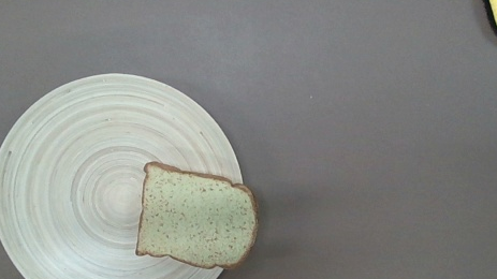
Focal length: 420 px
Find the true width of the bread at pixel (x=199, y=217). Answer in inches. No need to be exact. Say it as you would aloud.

Six inches.

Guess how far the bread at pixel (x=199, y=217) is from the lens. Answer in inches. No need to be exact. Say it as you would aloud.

Nineteen inches.

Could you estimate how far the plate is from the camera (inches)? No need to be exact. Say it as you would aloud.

Twenty inches.

